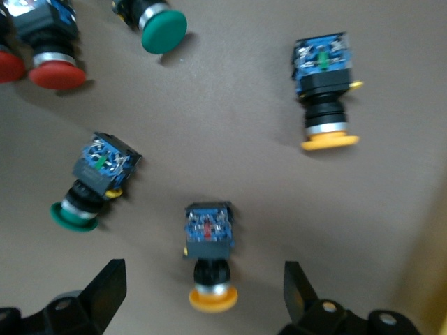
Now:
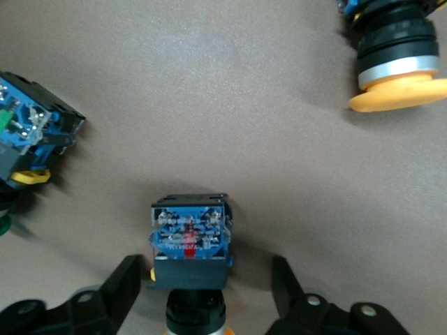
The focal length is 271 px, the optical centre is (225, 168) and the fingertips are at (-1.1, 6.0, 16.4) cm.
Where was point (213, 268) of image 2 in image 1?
[221, 246]
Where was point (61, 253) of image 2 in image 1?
[126, 241]
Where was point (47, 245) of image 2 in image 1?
[118, 236]
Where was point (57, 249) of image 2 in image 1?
[124, 238]
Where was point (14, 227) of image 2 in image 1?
[98, 225]
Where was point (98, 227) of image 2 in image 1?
[150, 223]
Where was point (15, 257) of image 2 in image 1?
[98, 244]
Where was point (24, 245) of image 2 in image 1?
[103, 236]
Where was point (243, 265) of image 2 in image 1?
[242, 247]
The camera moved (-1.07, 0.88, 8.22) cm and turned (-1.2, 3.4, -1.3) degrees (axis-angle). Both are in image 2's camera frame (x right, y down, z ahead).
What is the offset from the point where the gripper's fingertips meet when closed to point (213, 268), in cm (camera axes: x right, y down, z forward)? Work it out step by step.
In image 1: (221, 246)
Lens distortion: small
Without the rotation = (221, 246) rotated by (1.2, -3.4, 1.3) degrees = (203, 240)
Parallax in y = 240 - 268 = -28 px
Pixels from centre = 240 - 168 = 72 px
Depth = (focal length * move down - pixels from centre * move ahead) / parallax = (271 * 0.88 - 72 * 8.22) / (-28) = (238.48 - 591.84) / (-28) = -353.36 / (-28) = 12.6 cm
Right of the camera = (x - centre x) * depth / focal length = (213 - 225) * 12.6 / 271 = -0.6 cm
Down from the camera = (y - centre y) * depth / focal length = (268 - 168) * 12.6 / 271 = 4.6 cm
From the fingertips = (right, down, depth) - fingertips = (-0.6, 4.6, 12.6) - (-1.1, 6.0, 16.4) = (0.5, -1.4, -3.8) cm
Between the fingers? maybe
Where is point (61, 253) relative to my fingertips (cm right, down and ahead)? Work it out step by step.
In image 1: (126, 241)
Lens distortion: small
Without the rotation = (126, 241) rotated by (1.2, -3.4, 1.3) degrees = (106, 234)
Parallax in x = 106 - 61 = 45 px
Pixels from centre = 106 - 225 = -119 px
Depth = (focal length * move right - pixels from centre * move ahead) / parallax = (271 * (-1.07) - (-119) * 8.22) / 45 = (-289.97 - (-978.18)) / 45 = 688.21 / 45 = 15.3 cm
Right of the camera: about -9.4 cm
Down from the camera: about 4.9 cm
From the fingertips = (right, down, depth) - fingertips = (-9.4, 4.9, 15.3) - (-1.1, 6.0, 16.4) = (-8.3, -1.1, -1.1) cm
Between the fingers? no
